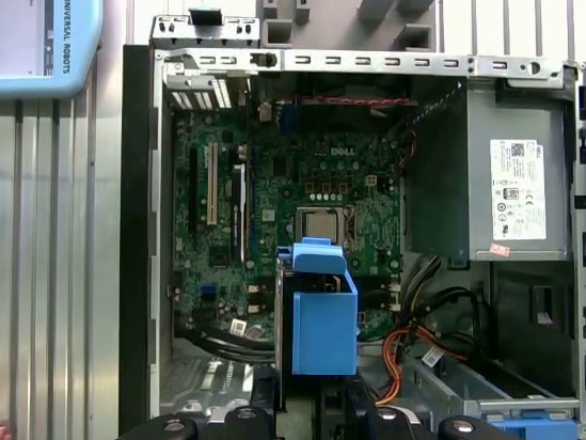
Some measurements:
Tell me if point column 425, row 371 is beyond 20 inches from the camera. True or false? False
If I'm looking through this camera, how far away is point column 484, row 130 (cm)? Approx. 32.8 centimeters
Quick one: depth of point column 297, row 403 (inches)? Approx. 5.4 inches
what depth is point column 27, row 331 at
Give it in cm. Approx. 45.0 centimeters
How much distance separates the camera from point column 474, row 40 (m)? Approx. 0.496 meters
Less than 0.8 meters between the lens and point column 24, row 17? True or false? True
